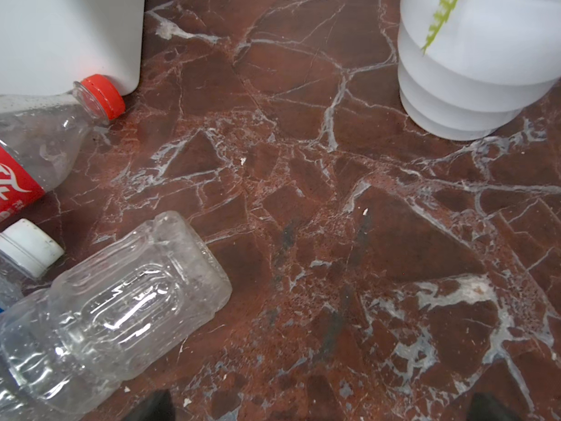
<question>Which side border of the image, left or right, has more space between it and the pot @ (517, 35)?</question>
<answer>Left.</answer>
<question>Gripper's trailing side when heading for the orange cap @ (98, 84), camera view: left or right?</question>
<answer>Right.</answer>
<question>A card covers exactly one half of the image, left or right. Which half must it be if the orange cap @ (98, 84) is showing?</question>
<answer>Right.</answer>
